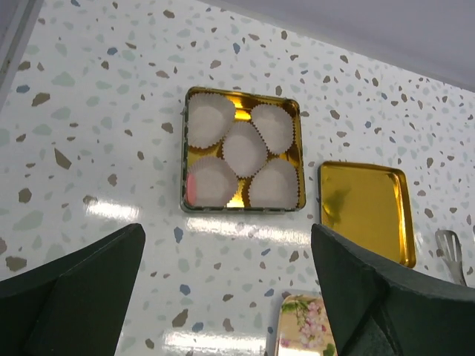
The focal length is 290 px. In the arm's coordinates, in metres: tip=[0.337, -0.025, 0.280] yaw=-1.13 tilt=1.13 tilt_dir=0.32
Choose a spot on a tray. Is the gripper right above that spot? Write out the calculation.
Tray: at (365, 205)
Where the gripper would land: (184, 248)
Gap right in the picture: about 0.301 m
Gap up in the picture: about 0.075 m
Picture right, in the arm's axes = (cos(yaw), sin(yaw)) = (cos(-1.13), sin(-1.13)) = (0.427, -0.904)
Picture up, in the arm's axes = (-sin(yaw), cos(yaw)) = (0.904, 0.427)
Move = gap right * picture right + gap up * picture up = 0.301 * (0.427, -0.904) + 0.075 * (0.904, 0.427) = (0.196, -0.240) m
Target = tip + move = (0.337, -0.025) + (0.196, -0.240) = (0.533, -0.265) m
Length of the move = sqrt(0.196^2 + (-0.240)^2) = 0.310 m
Lined up (within 0.02 m)? 0.310 >= 0.02, so no
